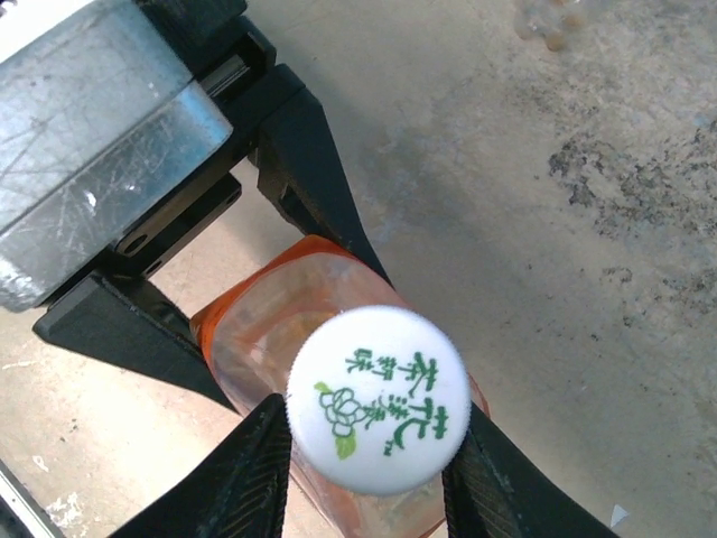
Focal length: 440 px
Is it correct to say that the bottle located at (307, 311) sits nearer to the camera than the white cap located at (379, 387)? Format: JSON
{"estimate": "no"}
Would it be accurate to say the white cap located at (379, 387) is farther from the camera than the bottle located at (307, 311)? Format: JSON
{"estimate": "no"}
